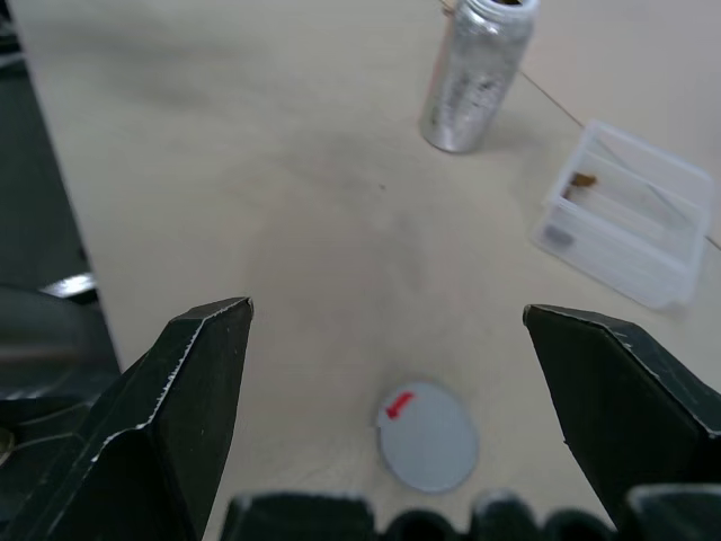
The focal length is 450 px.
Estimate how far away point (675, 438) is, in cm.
6.1
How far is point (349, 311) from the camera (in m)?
0.266
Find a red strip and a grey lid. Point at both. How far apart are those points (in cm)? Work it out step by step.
Red strip: at (403, 397), depth ≈ 24.1 cm
Grey lid: at (426, 431), depth ≈ 23.2 cm
Gap across the image ≈ 1.9 cm
Depth gap = 24.1 - 23.2 = 0.9 cm
Total distance = sqrt(gap across the image^2 + depth gap^2) = sqrt(1.9^2 + 0.9^2) = 2.1 cm
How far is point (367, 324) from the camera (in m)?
0.262
